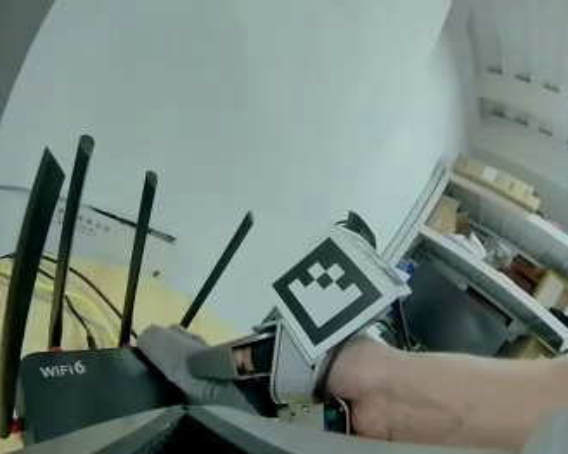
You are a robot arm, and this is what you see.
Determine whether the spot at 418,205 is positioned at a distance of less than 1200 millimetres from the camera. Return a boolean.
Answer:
false
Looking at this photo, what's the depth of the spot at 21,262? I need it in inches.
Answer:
~3.1 inches
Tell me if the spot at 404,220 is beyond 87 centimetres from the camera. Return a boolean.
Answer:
true
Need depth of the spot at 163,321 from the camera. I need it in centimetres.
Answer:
~37.9 centimetres
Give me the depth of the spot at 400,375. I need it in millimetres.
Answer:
~153 millimetres
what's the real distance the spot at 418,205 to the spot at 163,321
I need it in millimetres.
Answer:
~2006 millimetres
